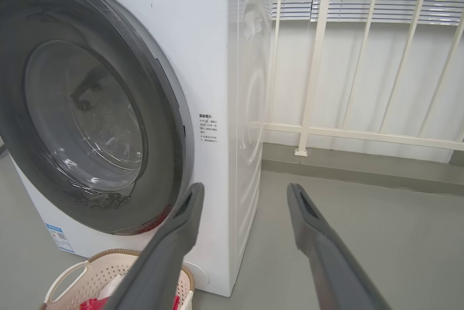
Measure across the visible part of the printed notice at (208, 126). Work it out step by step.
Real size ≈ 4.7 cm
Opposite edges: (208, 114), (208, 142)
Size in the image = 142 - 114 = 28 px
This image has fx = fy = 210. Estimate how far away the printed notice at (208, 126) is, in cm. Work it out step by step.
Distance from the camera = focal length × real size / size in the image = 210 × 4.7 / 28 = 35.2 cm
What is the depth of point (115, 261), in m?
0.531
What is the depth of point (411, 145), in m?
1.158
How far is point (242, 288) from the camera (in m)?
0.577
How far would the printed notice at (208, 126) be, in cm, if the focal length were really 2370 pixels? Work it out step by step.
Distance from the camera = focal length × real size / size in the image = 2370 × 4.7 / 28 = 397.8 cm
